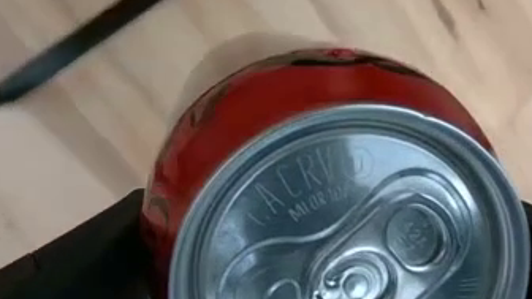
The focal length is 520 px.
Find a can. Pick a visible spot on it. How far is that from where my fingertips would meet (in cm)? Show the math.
Where the fingertips would meet: at (326, 208), depth ≈ 10.9 cm
Can: at (336, 230), depth ≈ 7.5 cm
Ahead = object depth - fingertip depth = 7.5 - 10.9 = -3.4 cm
Right of the fingertips ≈ -0.2 cm
Down from the fingertips ≈ -0.2 cm
Distance = √(ahead² + right² + down²) = √((-3.4)² + (-0.2)² + (-0.2)²) = 3.4 cm
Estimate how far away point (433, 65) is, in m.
0.26
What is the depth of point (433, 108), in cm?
7.6
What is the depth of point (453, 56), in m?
0.26
